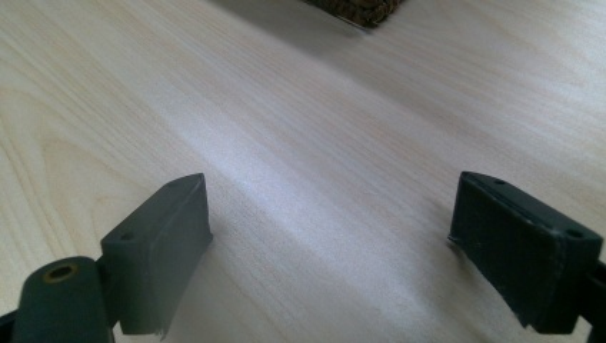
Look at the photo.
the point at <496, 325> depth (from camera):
8.7 centimetres
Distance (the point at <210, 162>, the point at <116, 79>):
6.5 centimetres
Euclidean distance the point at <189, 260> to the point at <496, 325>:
8.6 centimetres
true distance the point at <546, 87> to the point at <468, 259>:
8.6 centimetres
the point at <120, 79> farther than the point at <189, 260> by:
5.8 centimetres
